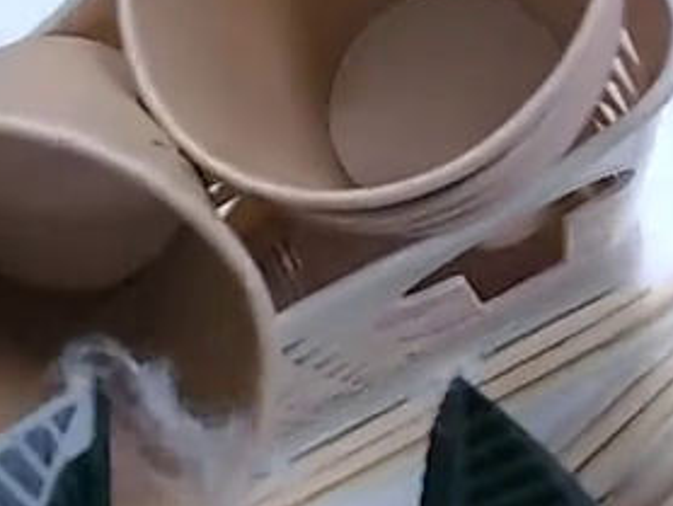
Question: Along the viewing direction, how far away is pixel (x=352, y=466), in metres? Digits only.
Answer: 0.327

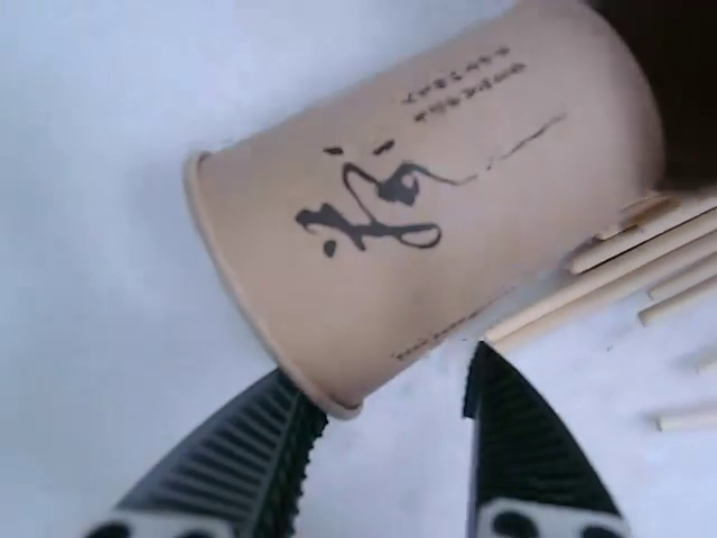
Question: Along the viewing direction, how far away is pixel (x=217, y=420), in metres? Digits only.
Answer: 0.101

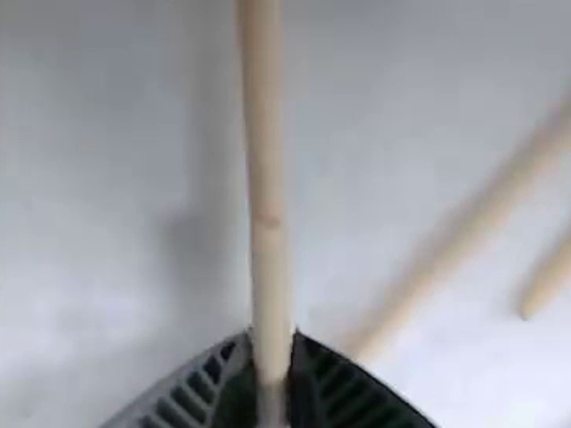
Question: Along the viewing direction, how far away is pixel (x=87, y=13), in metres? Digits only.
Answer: 0.100

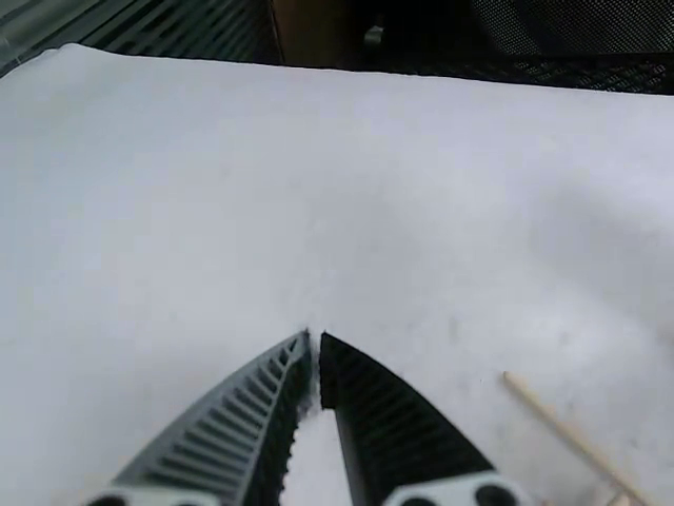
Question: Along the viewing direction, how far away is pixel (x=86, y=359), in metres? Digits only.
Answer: 0.257

